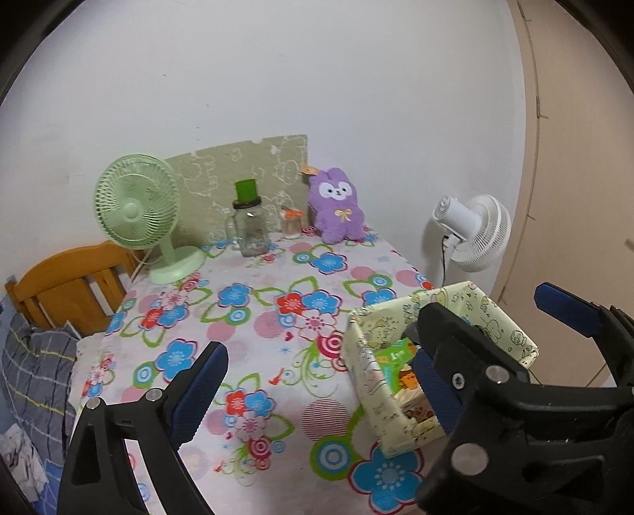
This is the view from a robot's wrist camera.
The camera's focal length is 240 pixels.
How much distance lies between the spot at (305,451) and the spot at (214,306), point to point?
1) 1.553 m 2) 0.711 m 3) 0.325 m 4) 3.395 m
3) 0.325 m

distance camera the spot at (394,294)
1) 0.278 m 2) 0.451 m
2) 0.451 m

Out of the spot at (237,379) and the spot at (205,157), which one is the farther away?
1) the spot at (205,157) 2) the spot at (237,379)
1) the spot at (205,157)

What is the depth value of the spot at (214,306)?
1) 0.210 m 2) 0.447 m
2) 0.447 m

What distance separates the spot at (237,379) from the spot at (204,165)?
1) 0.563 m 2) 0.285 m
1) 0.563 m

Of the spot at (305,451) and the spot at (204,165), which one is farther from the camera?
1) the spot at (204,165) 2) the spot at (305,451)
1) the spot at (204,165)

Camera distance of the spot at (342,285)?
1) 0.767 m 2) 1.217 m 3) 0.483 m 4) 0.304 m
3) 0.483 m

